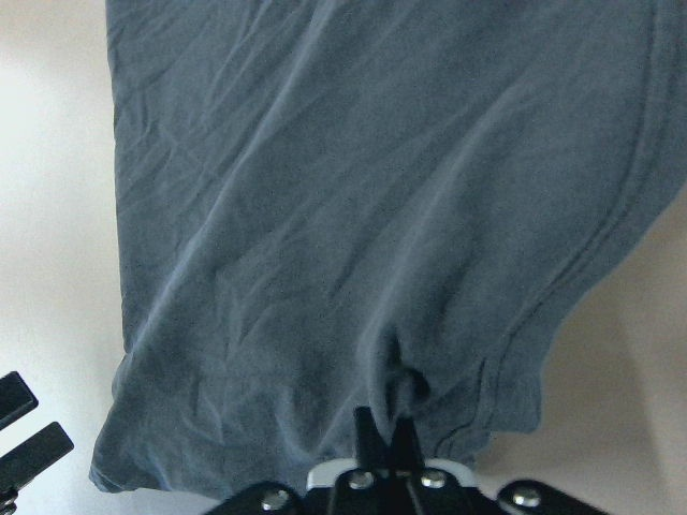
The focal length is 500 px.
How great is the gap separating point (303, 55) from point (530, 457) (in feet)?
0.728

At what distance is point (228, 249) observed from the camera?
285mm

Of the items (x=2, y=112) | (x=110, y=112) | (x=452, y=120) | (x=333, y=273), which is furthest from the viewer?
(x=2, y=112)

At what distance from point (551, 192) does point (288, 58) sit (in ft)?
0.545

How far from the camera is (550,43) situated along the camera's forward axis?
20.1 cm

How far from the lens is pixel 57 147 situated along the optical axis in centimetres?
44.7

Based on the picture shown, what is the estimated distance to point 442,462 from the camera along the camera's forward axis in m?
0.126

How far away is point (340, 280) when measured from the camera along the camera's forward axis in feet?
0.834

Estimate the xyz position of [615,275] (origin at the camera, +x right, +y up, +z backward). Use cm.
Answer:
(10.3, -0.7, -18.9)

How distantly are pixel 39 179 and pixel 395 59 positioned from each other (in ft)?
1.263

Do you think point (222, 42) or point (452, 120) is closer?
point (452, 120)

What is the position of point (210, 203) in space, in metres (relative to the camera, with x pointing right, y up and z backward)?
(-0.086, 0.034, -0.317)

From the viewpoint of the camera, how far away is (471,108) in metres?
0.219

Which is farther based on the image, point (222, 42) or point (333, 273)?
point (222, 42)

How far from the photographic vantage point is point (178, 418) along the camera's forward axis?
0.983 ft

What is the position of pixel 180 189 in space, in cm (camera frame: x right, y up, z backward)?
(-11.2, 4.5, -33.8)

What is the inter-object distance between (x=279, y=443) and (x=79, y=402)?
195 mm

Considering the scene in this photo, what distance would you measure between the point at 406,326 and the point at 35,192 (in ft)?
1.387

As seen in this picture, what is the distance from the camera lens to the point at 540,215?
0.187 meters

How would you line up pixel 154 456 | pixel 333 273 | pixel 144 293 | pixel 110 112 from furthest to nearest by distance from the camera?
pixel 110 112 > pixel 144 293 > pixel 154 456 > pixel 333 273

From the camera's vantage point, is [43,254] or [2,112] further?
[2,112]

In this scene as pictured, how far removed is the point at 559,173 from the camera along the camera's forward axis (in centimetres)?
18.6

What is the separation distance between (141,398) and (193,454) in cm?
4.9
